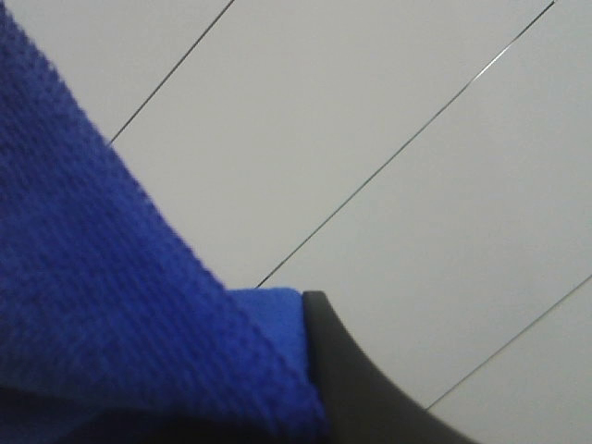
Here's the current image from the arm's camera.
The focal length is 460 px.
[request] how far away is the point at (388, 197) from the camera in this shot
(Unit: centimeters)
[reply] 62.6 cm
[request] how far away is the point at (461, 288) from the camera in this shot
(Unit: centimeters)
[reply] 66.3 cm
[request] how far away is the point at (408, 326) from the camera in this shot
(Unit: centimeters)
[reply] 68.5 cm
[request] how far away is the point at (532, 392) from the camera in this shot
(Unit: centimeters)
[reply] 71.2 cm
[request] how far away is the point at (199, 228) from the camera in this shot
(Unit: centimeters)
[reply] 64.7 cm
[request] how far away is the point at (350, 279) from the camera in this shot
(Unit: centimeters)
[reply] 66.6 cm
